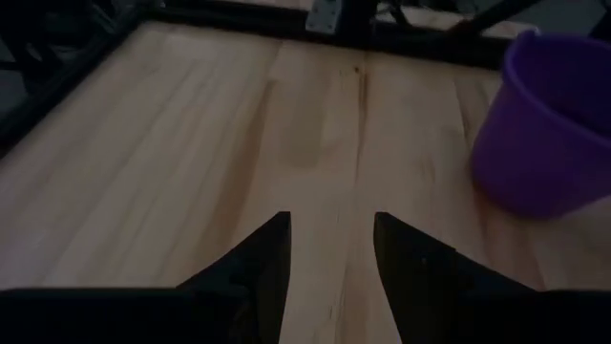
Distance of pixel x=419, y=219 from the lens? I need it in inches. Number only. 12.6
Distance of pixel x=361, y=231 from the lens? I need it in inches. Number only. 12.1
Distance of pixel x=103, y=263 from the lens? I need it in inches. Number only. 10.7
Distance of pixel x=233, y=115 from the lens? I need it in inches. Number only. 15.7
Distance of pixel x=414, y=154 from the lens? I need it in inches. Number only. 14.8
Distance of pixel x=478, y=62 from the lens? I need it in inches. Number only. 19.6
